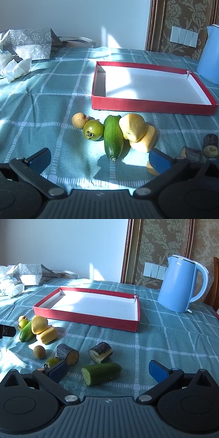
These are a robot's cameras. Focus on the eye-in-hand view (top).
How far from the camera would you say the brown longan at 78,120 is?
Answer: About 25.5 cm
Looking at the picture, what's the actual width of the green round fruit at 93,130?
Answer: About 3.4 cm
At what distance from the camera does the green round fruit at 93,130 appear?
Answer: About 23.2 cm
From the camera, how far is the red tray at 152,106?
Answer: About 29.0 cm
